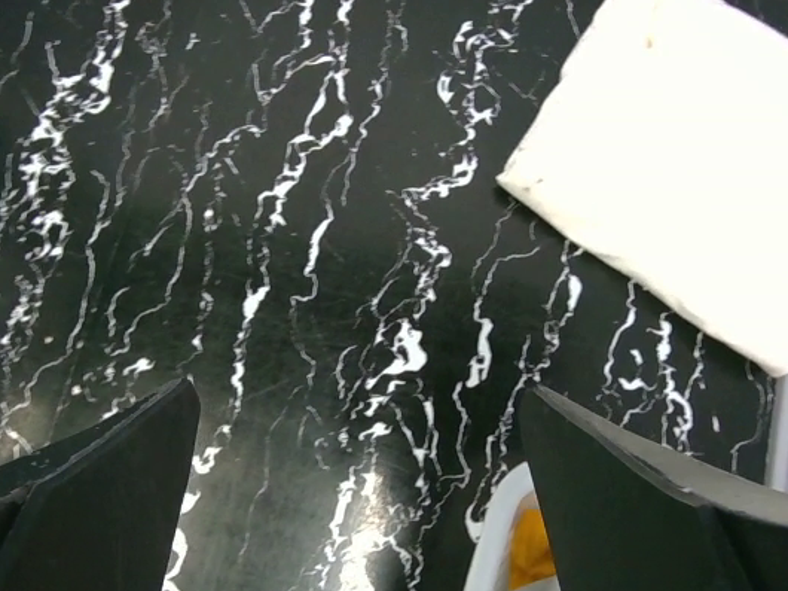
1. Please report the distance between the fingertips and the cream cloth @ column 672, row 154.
I estimate 38.4 cm.
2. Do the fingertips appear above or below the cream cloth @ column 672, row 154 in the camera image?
In the camera image, the fingertips are below the cream cloth @ column 672, row 154.
